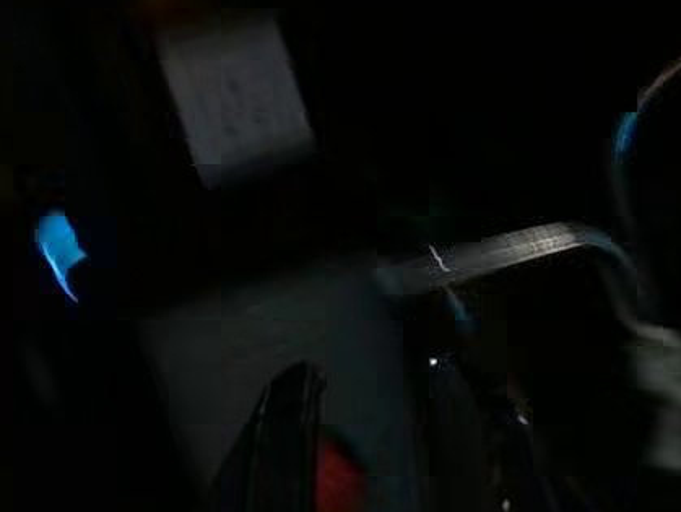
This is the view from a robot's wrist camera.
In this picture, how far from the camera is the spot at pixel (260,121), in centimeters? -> Approx. 43.5 cm.
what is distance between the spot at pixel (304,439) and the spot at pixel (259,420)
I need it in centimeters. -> Approx. 0.6 cm.
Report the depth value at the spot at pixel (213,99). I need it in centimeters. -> Approx. 43.0 cm.
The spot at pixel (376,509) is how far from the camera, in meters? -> Approx. 0.311 m.
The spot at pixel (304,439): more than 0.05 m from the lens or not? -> Yes.
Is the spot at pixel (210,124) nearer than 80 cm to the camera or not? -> Yes.
